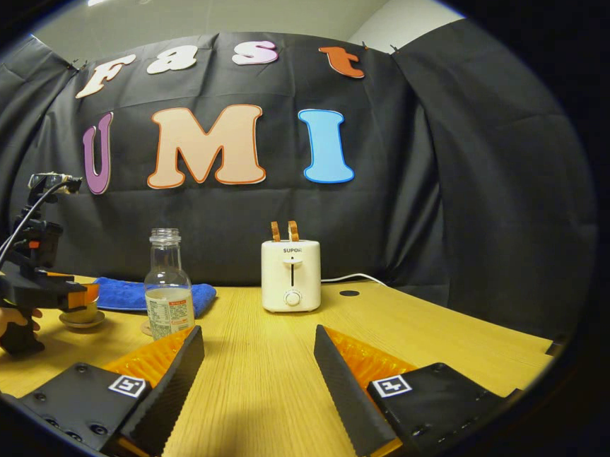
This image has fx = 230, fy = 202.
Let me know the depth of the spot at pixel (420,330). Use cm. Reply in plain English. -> Seen from the camera, the spot at pixel (420,330) lies at a depth of 30.4 centimeters.
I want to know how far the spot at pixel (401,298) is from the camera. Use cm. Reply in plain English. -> The spot at pixel (401,298) has a depth from the camera of 48.8 centimeters.
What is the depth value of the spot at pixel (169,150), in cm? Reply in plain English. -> From the lens, the spot at pixel (169,150) is about 54.9 centimeters away.
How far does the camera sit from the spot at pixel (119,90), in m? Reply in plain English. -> The depth of the spot at pixel (119,90) is 0.508 meters.
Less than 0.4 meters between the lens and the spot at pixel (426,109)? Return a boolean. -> False
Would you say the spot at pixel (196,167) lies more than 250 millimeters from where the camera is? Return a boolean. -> True
